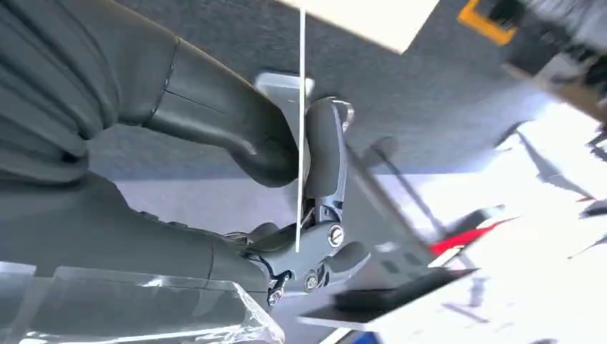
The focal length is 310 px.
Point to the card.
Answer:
(300, 128)

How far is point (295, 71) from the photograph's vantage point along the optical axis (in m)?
1.382
